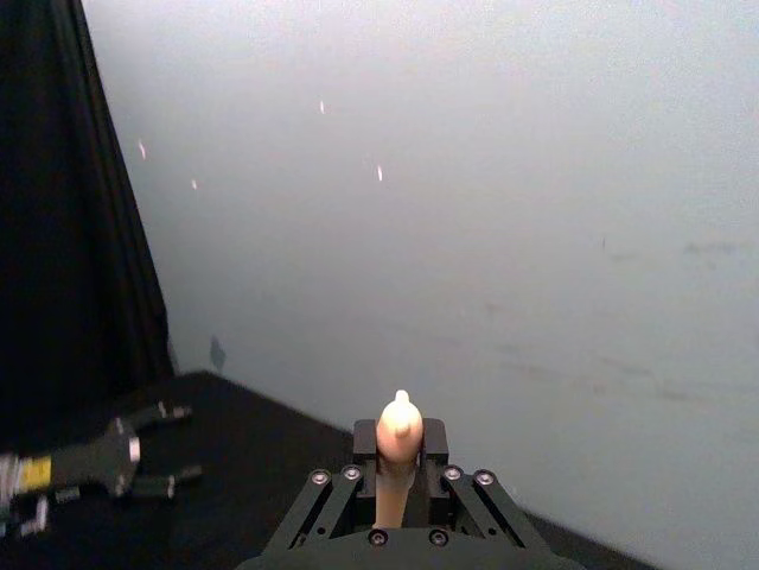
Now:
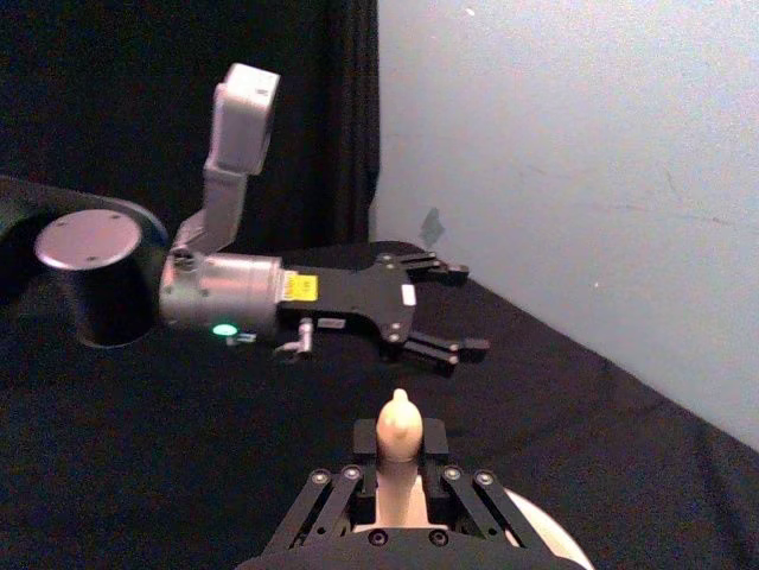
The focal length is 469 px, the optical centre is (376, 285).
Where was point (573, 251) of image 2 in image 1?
[308, 356]
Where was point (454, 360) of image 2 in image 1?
[171, 492]
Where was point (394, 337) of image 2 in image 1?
[119, 491]
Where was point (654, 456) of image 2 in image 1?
hidden
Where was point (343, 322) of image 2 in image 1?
[77, 489]
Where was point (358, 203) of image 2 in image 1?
[153, 344]
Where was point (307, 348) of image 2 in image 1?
[43, 525]
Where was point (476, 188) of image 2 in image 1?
[236, 317]
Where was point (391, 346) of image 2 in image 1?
[120, 499]
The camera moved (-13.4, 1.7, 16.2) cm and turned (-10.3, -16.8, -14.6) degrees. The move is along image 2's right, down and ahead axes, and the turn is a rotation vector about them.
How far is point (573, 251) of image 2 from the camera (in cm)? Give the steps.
Same point in image 1: (308, 356)
Lens distortion: small
With the camera's turn undone = (308, 356) rotated by (10.3, 16.8, 14.6) degrees = (441, 270)
Parallax in x = 441 − 573 = -132 px
Pixels from centre = 441 − 376 = 65 px
Depth = (focal length × move right − pixels from centre × move ahead) ÷ parallax = (469 × (-13.4) − 65 × 16.2) ÷ (-132) = (-6284.6 − 1053) ÷ (-132) = -7337.6 ÷ (-132) = 55.6 cm
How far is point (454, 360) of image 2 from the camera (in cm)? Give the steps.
Same point in image 1: (171, 492)
Lens distortion: small
With the camera's turn undone = (171, 492) rotated by (10.3, 16.8, 14.6) degrees = (296, 352)
Parallax in x = 296 − 454 = -158 px
Pixels from centre = 296 − 376 = -80 px
Depth = (focal length × move right − pixels from centre × move ahead) ÷ parallax = (469 × (-13.4) − (-80) × 16.2) ÷ (-158) = (-6284.6 − (-1296)) ÷ (-158) = -4988.6 ÷ (-158) = 31.6 cm
